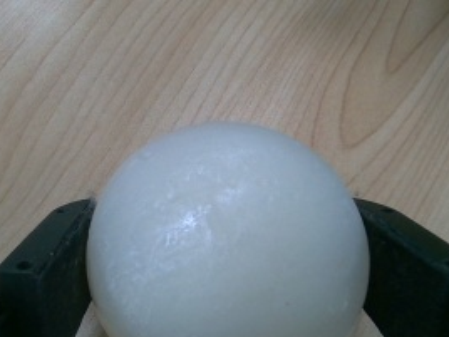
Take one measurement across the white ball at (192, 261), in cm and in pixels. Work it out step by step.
True size ≈ 5.9 cm
Edges: (87, 261), (367, 261)
Size in the image = 367 − 87 = 280 px
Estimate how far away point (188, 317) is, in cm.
6.6
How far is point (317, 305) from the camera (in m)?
0.068
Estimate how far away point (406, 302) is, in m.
0.074
